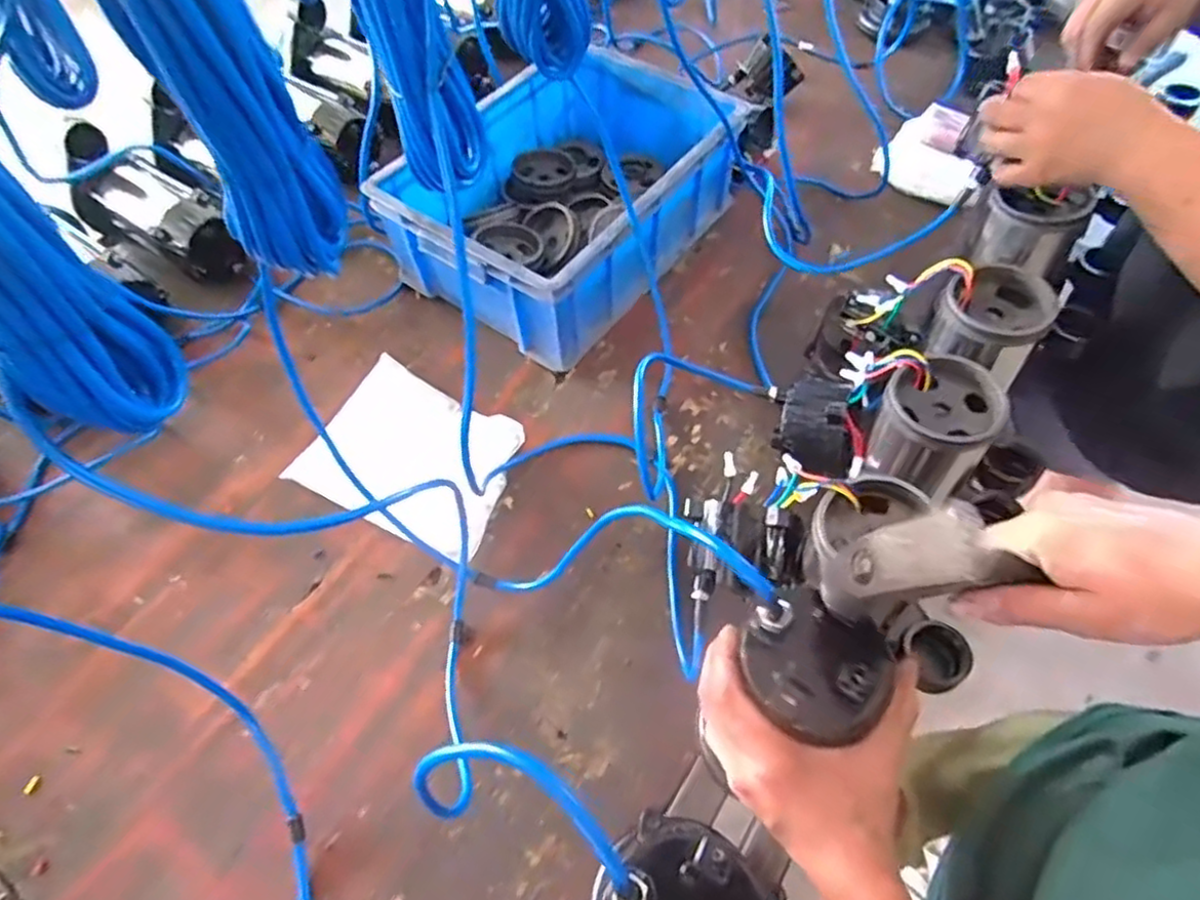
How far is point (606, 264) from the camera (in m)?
0.794
